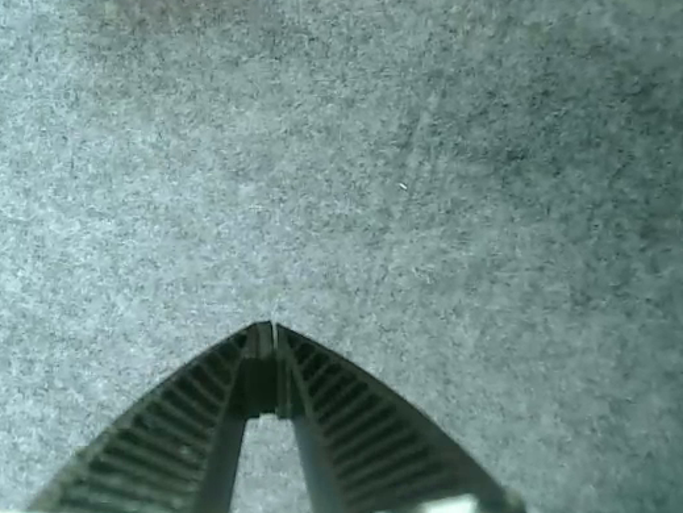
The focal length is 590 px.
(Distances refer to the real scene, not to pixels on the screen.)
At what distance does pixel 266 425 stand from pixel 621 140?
0.193 meters

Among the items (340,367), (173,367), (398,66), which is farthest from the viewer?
(173,367)

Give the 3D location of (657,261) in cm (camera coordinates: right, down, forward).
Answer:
(12.7, 0.2, 24.7)

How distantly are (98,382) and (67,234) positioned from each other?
71mm

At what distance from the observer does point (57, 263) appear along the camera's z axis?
0.882 feet

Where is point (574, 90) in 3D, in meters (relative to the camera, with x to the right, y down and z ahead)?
(0.092, -0.066, 0.238)

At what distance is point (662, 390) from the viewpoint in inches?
10.04

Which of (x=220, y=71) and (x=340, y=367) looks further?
(x=220, y=71)

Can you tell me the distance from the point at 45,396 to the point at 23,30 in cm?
16.9

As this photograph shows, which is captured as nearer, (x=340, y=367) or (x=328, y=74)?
(x=340, y=367)

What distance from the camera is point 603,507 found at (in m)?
0.260

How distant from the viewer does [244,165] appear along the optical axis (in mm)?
254

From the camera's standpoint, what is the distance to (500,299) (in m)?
0.254

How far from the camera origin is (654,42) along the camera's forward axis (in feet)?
0.763

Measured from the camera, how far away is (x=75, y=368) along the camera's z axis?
27.6 cm

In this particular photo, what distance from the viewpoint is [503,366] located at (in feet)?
0.847

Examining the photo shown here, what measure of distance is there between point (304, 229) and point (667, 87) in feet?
0.502

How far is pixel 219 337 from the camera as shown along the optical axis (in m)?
0.267

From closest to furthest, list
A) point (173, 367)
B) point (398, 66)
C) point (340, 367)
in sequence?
point (340, 367), point (398, 66), point (173, 367)

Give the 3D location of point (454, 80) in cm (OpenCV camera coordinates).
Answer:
(4.6, -7.1, 24.2)

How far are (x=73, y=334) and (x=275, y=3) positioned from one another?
17.5cm

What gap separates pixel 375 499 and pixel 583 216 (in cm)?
19.4
